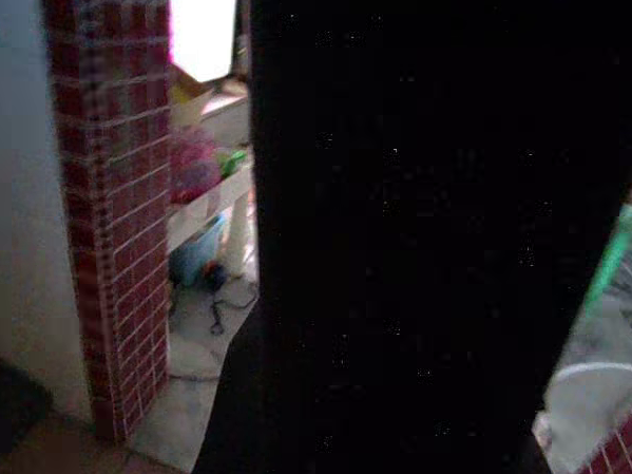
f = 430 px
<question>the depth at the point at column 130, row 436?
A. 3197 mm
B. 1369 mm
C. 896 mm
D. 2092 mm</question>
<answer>C</answer>
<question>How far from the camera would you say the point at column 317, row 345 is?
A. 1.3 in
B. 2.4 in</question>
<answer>B</answer>
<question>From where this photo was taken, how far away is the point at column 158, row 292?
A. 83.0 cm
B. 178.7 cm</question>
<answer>A</answer>
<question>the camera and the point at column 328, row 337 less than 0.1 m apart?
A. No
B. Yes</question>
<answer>B</answer>
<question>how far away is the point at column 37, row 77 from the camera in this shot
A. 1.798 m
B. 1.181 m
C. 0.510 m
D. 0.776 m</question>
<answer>C</answer>
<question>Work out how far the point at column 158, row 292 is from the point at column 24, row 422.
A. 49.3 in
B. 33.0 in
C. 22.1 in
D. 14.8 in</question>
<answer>D</answer>
